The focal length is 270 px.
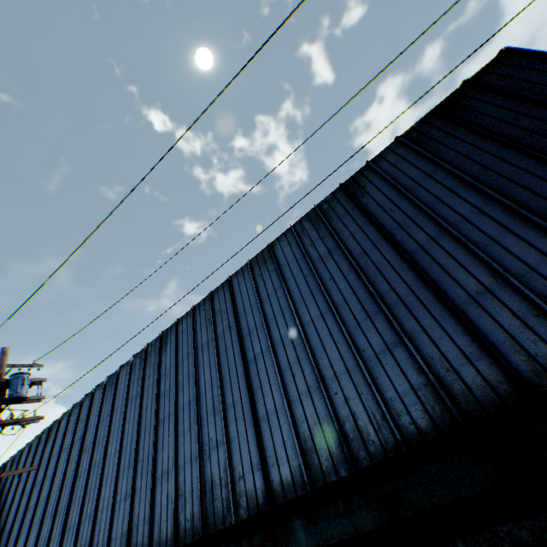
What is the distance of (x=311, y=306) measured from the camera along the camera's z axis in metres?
10.3

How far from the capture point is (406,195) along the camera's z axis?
32.4ft

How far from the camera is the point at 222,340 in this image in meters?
12.6

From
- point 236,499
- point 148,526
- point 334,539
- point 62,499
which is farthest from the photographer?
point 62,499

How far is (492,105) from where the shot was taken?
932cm

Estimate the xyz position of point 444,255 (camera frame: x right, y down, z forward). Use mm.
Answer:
(5041, -518, 8086)

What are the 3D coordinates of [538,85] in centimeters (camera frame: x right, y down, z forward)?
(836, -595, 864)

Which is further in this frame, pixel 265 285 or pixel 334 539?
pixel 265 285

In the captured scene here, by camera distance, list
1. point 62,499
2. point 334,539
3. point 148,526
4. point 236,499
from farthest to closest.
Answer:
point 62,499 → point 148,526 → point 236,499 → point 334,539

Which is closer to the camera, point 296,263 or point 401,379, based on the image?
point 401,379

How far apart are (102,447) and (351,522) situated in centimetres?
1426

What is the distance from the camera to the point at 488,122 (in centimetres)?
913

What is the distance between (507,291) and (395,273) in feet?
9.19

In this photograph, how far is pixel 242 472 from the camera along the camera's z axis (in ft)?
29.6

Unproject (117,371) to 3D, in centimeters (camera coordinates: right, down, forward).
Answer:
(-996, 625, 1747)

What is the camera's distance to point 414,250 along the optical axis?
343 inches

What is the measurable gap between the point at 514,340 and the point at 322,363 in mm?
4963

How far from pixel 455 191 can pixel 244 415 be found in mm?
10525

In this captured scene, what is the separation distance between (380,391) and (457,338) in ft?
7.98

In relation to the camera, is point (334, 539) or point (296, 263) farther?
point (296, 263)

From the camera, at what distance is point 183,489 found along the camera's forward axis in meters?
10.2

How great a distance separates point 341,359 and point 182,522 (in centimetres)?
809

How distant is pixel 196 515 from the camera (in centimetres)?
936
